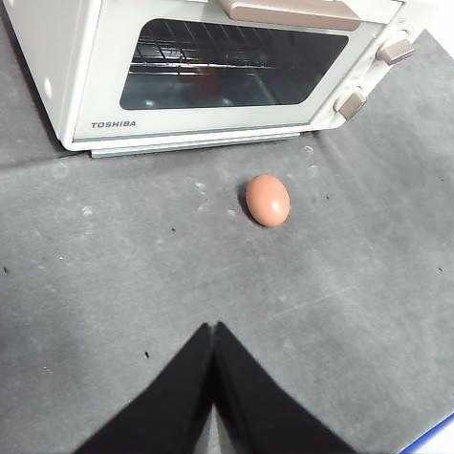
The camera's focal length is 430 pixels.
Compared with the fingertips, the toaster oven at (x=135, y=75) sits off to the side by 0.06m left.
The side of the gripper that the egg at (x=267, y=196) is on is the right.
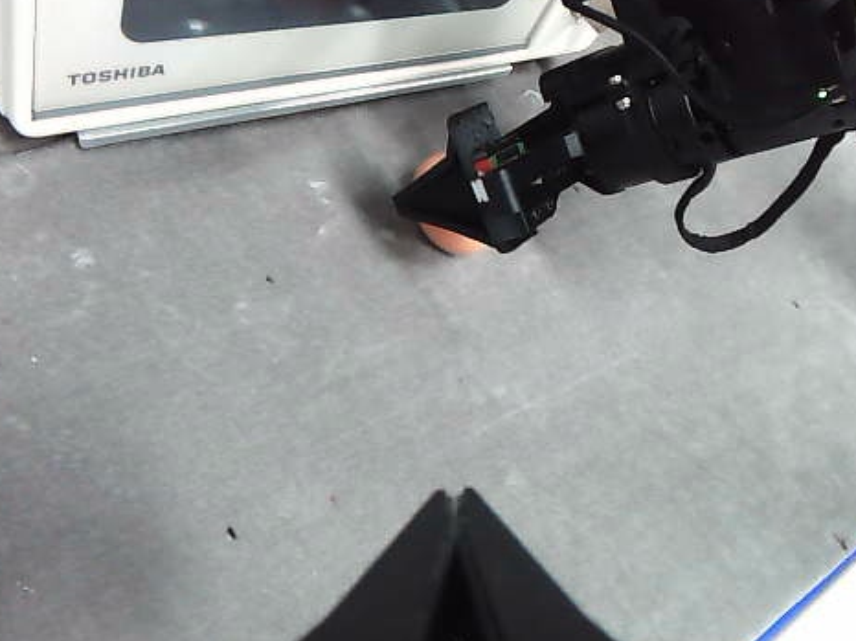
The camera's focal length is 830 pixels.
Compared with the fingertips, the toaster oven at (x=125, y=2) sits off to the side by 0.13m left.
